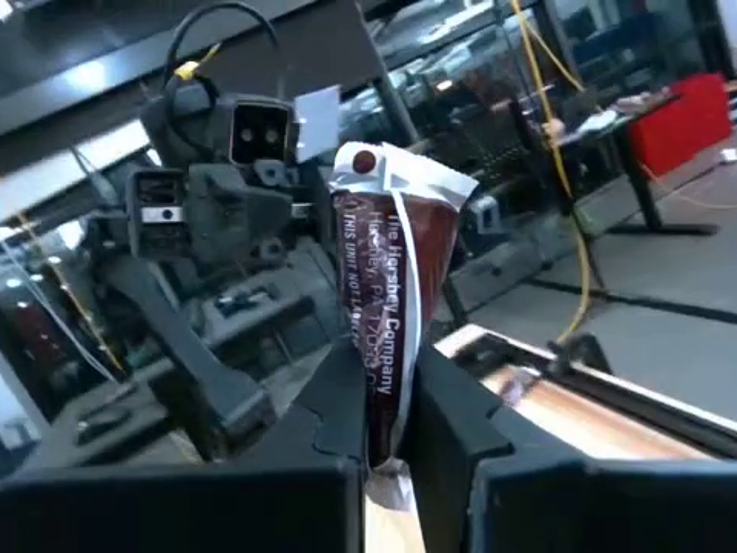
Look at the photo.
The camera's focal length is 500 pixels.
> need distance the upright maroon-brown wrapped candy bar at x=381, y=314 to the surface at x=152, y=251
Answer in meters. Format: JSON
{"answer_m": 0.25}
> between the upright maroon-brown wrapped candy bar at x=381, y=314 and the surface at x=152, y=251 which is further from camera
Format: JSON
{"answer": "surface at x=152, y=251"}
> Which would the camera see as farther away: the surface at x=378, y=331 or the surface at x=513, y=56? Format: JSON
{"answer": "surface at x=513, y=56"}
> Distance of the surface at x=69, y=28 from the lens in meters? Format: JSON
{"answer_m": 2.98}
